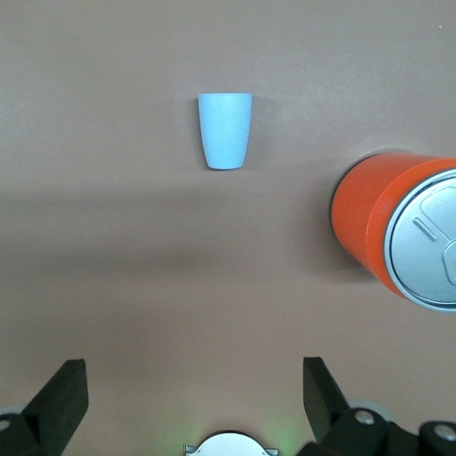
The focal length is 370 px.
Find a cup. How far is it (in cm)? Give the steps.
Pixel: (224, 113)
Edge pixels: (225, 93), (225, 169)
Apparent size = 169 - 93 = 76 px
Actual size ≈ 10.5 cm
Distance from the camera = focal length × actual size / apparent size = 370 × 10.5 / 76 = 51.1 cm
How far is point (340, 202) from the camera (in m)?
0.54
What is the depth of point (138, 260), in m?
0.63
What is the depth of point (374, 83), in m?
0.55
